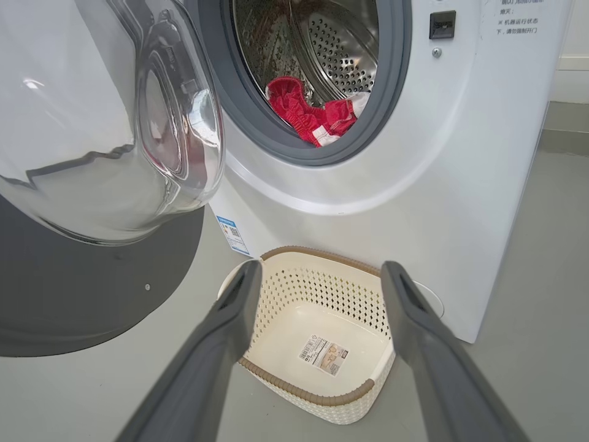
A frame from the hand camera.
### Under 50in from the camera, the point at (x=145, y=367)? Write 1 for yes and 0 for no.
1

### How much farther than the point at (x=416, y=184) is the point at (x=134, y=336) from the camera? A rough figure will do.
12in

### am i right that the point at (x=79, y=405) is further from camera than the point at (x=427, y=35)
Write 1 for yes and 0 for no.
1

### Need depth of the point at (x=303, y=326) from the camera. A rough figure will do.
23in

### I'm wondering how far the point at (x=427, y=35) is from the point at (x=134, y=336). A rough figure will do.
29in

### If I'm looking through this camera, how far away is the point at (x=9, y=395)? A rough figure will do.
24in

